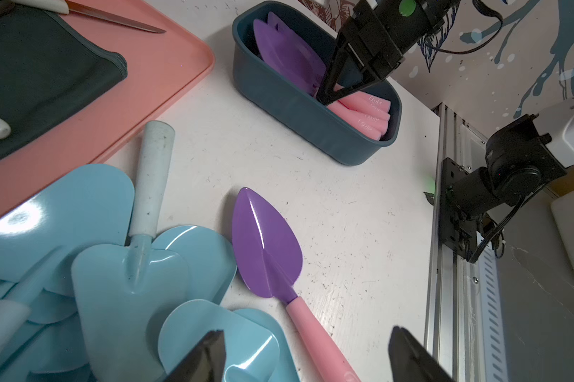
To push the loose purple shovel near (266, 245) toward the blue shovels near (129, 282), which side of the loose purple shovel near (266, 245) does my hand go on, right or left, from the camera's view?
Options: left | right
right
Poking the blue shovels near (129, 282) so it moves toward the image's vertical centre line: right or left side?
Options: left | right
left
